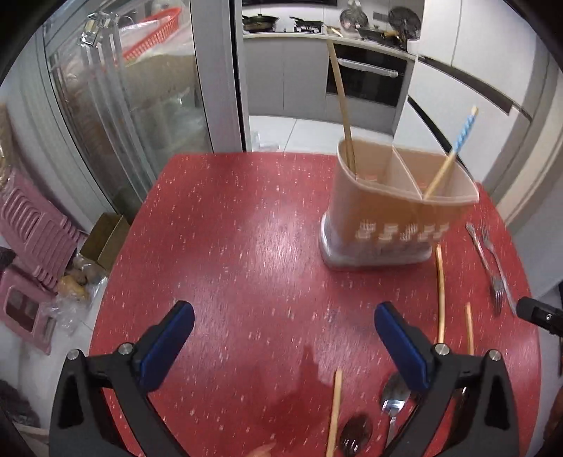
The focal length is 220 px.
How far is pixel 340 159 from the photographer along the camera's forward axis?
6.56 inches

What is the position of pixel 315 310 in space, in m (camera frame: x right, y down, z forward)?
(0.035, 0.078, 0.230)

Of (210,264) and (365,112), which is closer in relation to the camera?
(210,264)

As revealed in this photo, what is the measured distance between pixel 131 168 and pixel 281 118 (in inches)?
59.53

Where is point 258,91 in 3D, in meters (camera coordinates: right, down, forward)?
(-0.217, -1.275, 1.535)

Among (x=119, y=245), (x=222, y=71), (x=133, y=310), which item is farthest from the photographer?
(x=119, y=245)

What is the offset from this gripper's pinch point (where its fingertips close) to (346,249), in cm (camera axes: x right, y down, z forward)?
(6.7, -2.4, 9.3)

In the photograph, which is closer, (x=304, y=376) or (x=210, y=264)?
(x=304, y=376)

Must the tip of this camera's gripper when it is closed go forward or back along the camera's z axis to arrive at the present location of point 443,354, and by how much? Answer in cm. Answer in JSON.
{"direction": "back", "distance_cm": 7.5}

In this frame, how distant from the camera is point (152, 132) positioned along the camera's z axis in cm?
46.4

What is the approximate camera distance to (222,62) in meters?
0.262

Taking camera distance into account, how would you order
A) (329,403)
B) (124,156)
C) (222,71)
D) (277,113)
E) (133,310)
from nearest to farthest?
(329,403) → (133,310) → (222,71) → (124,156) → (277,113)

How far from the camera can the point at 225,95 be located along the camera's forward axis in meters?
0.317

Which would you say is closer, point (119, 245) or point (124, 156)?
point (124, 156)

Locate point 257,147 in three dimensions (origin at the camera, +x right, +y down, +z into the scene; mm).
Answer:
(-89, -309, 671)

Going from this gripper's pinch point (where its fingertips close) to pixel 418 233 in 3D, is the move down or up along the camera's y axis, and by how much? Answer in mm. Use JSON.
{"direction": "up", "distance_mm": 41}

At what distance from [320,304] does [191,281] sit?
6.18 inches

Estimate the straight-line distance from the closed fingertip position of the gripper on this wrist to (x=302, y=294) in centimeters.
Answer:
11.6

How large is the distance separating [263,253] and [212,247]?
69 millimetres

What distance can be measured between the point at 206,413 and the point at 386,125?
2025 millimetres

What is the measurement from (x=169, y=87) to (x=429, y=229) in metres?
0.645

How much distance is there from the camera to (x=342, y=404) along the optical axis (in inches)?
6.62

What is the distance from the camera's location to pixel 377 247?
211 millimetres

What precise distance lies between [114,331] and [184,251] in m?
0.154

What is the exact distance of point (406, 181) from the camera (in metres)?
0.175

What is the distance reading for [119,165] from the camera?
0.579 metres

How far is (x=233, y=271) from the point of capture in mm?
257
